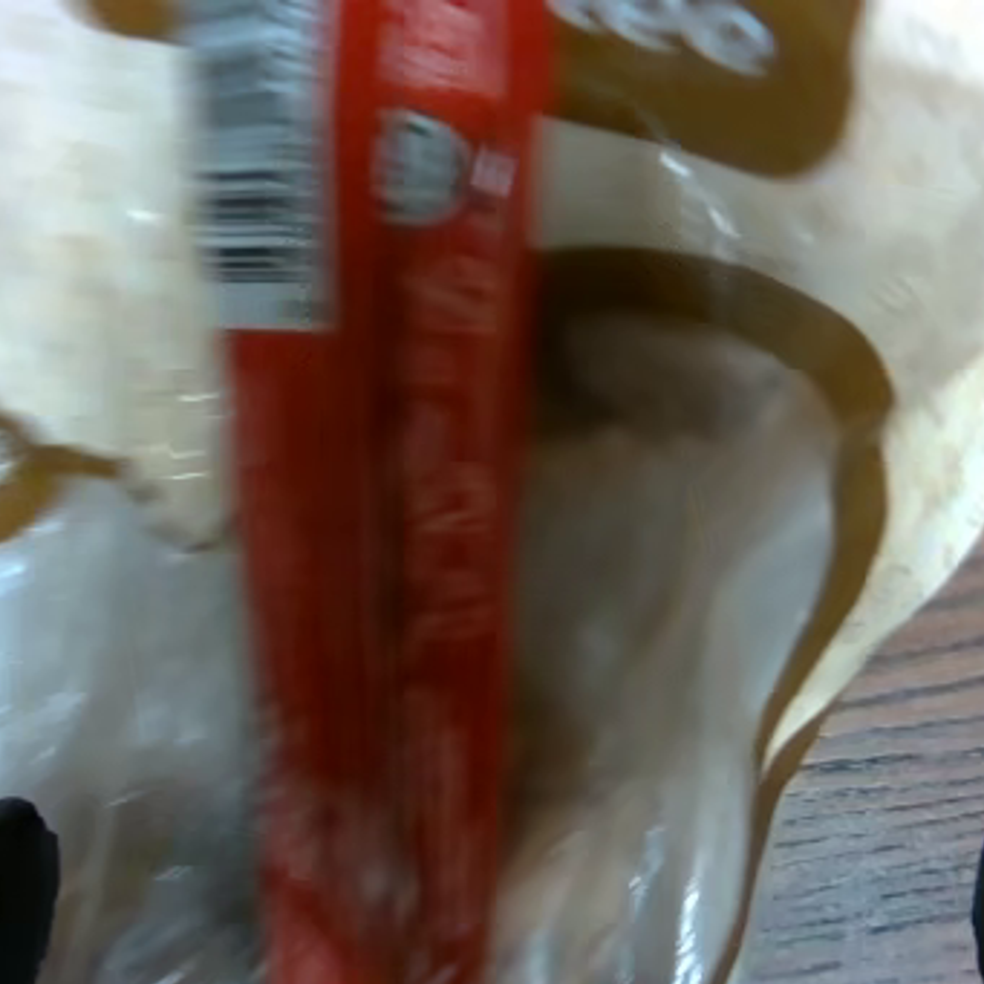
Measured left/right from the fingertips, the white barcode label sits 23 millimeters left.
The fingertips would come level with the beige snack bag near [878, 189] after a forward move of 35 millimeters.
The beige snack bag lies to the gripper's right.
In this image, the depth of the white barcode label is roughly 86 millimeters.
